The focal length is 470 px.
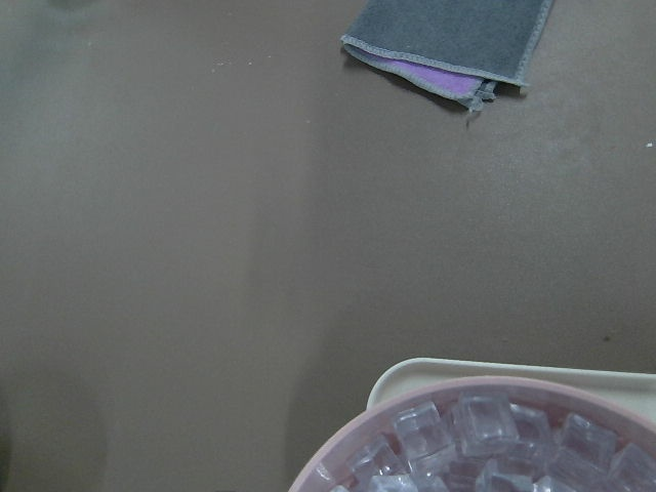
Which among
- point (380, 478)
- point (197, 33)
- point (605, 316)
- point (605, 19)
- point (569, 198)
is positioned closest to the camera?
point (380, 478)

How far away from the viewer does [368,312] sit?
31.1 cm

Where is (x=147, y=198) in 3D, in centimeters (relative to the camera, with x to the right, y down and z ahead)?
(-14.6, -3.7, 38.0)

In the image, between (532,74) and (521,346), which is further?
(532,74)

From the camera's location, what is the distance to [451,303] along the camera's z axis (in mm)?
299

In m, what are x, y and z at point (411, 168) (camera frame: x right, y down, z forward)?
(0.057, -0.053, 0.329)

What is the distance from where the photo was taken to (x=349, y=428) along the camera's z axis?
0.196m

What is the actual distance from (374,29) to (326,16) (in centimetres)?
5.3

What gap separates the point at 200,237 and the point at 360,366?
15.4 cm

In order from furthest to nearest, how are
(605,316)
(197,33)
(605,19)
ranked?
(197,33), (605,19), (605,316)

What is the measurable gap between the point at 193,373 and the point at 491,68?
0.295 meters

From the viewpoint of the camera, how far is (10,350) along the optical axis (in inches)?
14.86

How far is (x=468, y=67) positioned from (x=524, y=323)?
176 millimetres

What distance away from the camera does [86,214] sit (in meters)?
0.392

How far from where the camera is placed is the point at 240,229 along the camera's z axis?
35.1 centimetres

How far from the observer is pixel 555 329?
0.918 feet

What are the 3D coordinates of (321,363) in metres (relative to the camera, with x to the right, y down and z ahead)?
(-0.005, 0.078, 0.311)

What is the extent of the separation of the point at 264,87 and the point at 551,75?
21.0 cm

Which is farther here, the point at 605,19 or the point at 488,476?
the point at 605,19

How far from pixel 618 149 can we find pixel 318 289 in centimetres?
21.1

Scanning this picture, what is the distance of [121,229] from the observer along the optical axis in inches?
14.92

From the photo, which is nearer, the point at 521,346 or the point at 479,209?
the point at 521,346

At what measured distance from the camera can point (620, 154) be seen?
0.969ft
